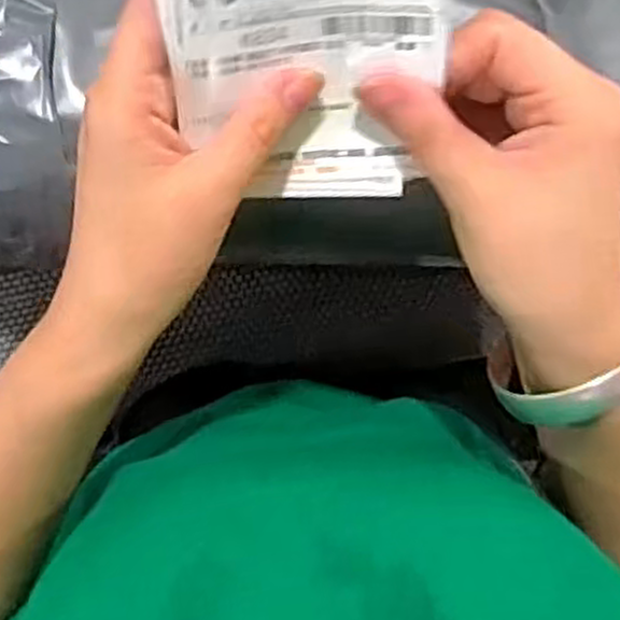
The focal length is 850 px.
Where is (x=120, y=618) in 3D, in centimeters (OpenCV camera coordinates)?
(-6.2, 9.8, 27.5)

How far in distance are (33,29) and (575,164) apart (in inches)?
8.64

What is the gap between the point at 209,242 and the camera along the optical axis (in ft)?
0.923

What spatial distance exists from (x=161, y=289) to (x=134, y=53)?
7.8cm

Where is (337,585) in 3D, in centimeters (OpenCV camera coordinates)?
(0.7, 8.8, 28.8)

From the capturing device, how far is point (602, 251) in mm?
291

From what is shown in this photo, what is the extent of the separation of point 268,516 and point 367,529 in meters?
0.035

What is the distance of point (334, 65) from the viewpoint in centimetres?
27.3

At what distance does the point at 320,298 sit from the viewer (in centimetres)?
57.1

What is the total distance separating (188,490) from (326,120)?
0.145 metres

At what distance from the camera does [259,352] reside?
0.575 metres

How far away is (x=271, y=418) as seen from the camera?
0.410m

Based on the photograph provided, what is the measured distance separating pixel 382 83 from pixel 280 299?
311 mm

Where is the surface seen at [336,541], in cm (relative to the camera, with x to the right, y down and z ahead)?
(0.7, 7.9, 30.4)

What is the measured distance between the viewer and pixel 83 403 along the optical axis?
0.978 ft

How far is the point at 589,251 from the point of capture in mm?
289

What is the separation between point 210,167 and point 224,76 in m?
0.031

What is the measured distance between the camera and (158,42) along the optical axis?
0.257 meters
